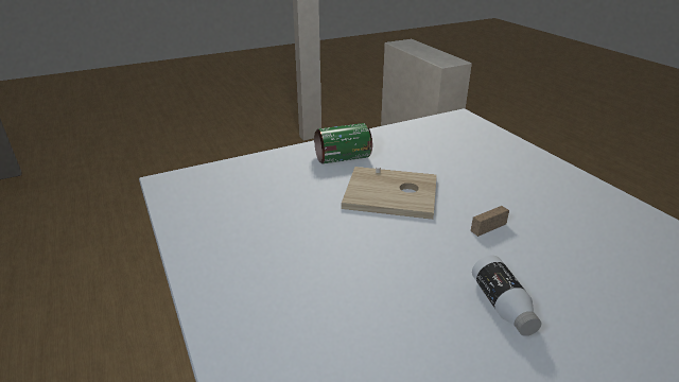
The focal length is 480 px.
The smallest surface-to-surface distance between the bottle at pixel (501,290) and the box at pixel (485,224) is 10.1 centimeters.
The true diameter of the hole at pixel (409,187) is 3.6 centimeters.
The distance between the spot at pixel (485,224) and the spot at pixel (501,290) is 18.1 centimeters.
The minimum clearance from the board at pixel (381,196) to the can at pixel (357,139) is 3.1 centimeters.
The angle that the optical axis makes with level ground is 31 degrees.
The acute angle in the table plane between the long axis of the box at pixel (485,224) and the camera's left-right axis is 31 degrees.
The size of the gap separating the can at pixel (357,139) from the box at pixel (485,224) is 29.0 centimeters.
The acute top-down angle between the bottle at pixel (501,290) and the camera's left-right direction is 77 degrees.
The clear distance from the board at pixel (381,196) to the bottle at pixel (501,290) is 16.4 centimeters.
